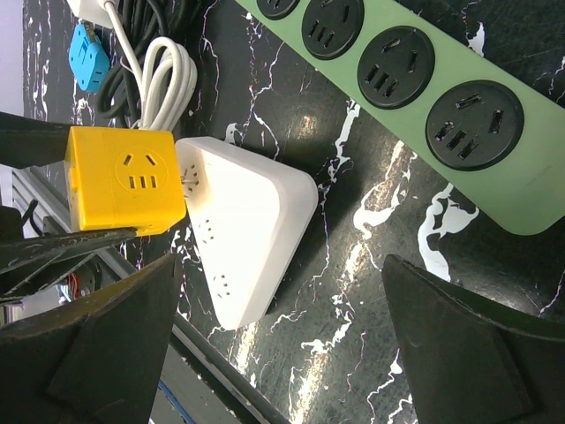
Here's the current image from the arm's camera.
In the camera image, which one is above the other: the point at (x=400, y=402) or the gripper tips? The gripper tips appear above the point at (x=400, y=402) in the camera image.
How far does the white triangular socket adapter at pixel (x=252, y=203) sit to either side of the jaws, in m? For the white triangular socket adapter at pixel (x=252, y=203): 0.018 m left.
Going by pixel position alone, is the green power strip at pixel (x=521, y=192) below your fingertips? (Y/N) N.
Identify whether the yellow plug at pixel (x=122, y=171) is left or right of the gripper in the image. Confirmed: left.
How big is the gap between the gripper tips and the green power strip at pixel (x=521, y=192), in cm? It measures 9.9 cm.
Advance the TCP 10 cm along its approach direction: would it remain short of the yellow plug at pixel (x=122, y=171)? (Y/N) N
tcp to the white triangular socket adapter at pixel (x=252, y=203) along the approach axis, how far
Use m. About 0.056 m, forward only.
